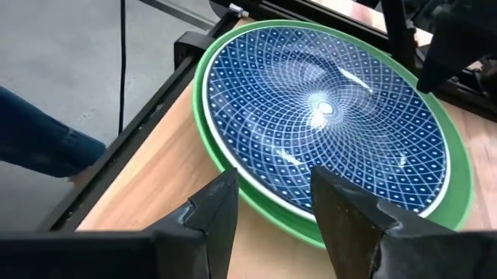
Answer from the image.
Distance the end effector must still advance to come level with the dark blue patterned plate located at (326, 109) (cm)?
~15.1 cm
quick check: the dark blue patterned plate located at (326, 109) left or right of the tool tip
right
